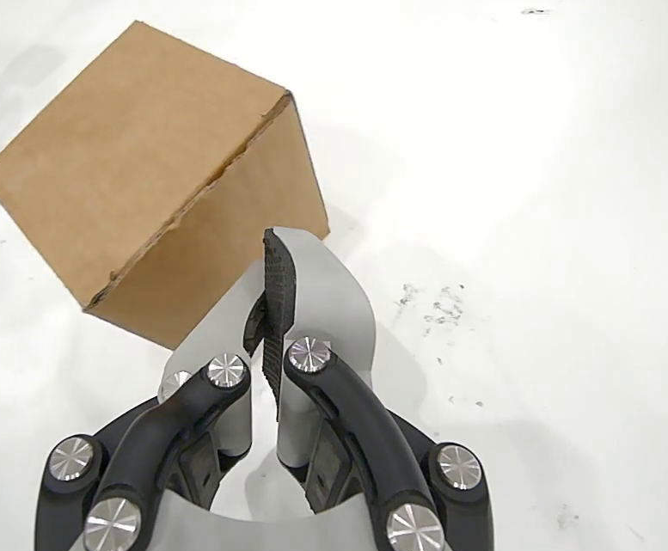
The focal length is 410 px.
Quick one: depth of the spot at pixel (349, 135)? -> 20.2 centimeters
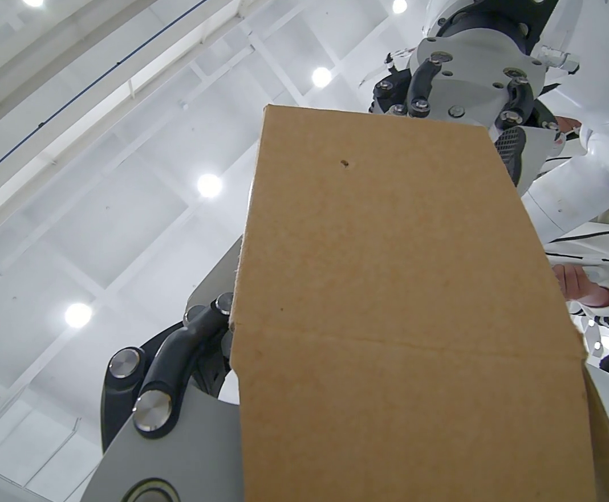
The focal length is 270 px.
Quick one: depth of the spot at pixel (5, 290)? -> 281.7 centimeters
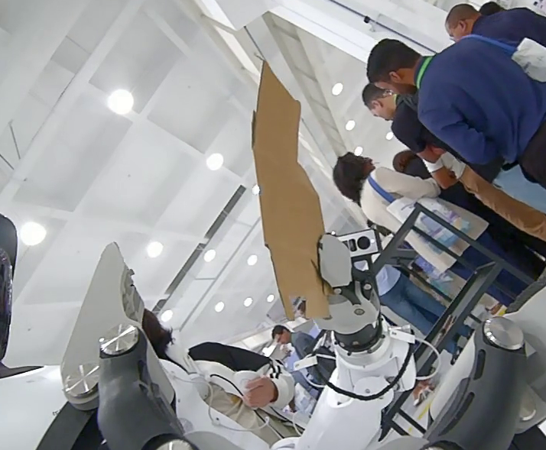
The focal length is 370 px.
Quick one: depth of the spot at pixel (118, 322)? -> 10.1 centimeters
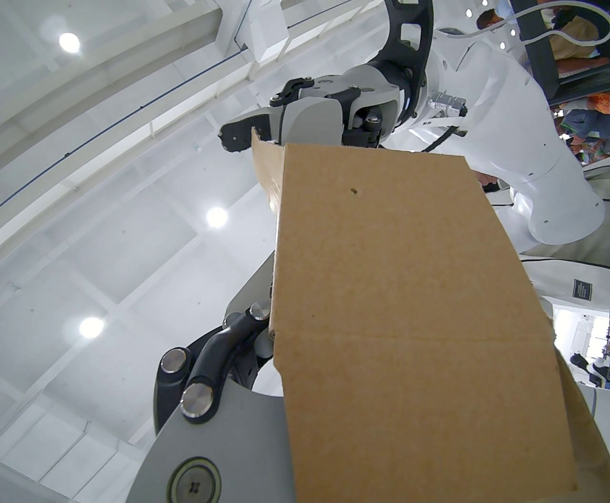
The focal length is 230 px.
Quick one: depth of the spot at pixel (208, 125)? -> 339.8 centimeters
